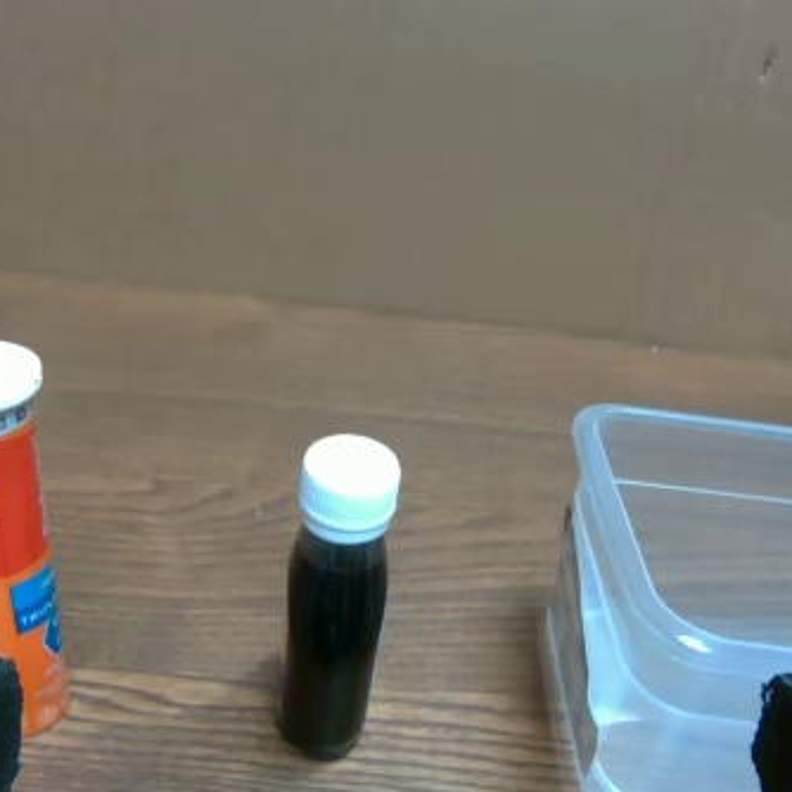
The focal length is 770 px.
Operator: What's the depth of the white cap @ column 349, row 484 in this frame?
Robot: About 22.2 centimetres from the camera.
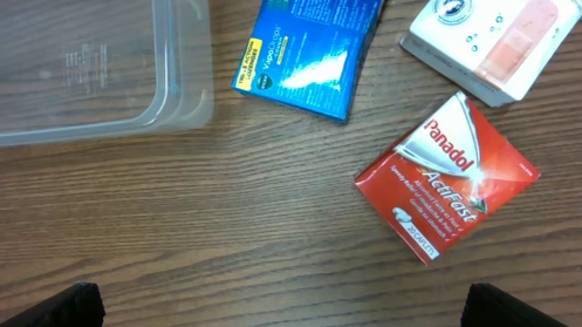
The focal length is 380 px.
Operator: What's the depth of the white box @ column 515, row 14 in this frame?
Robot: About 21.5 centimetres from the camera.
